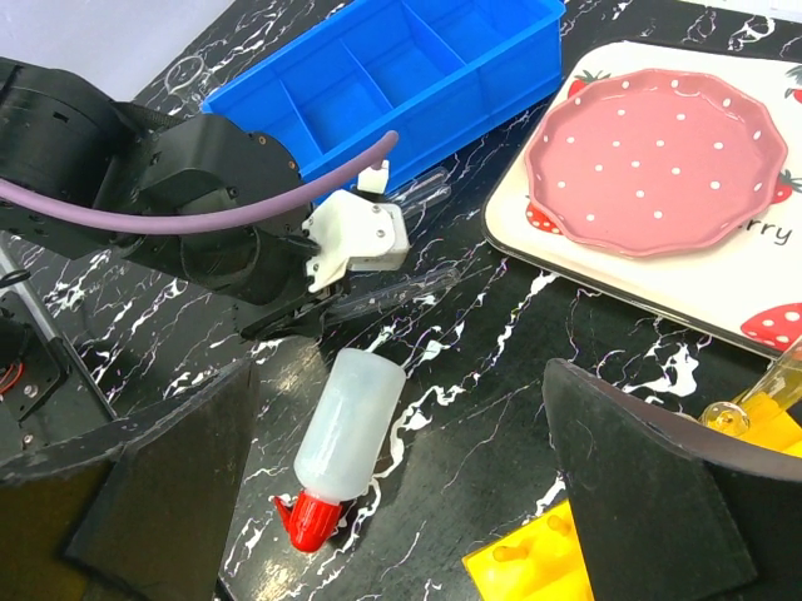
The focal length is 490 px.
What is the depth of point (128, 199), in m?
0.245
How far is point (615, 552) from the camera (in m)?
0.099
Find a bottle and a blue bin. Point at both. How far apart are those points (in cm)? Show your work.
Bottle: pixel (338, 453), depth ≈ 35.3 cm
Blue bin: pixel (430, 68), depth ≈ 57.1 cm
Offset across the image ≈ 39.2 cm
Depth offset = 57.1 - 35.3 = 21.8 cm
Total distance = √(offset across the image² + depth offset²) = √(39.2² + 21.8²) = 44.9 cm
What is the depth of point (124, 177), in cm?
25.8
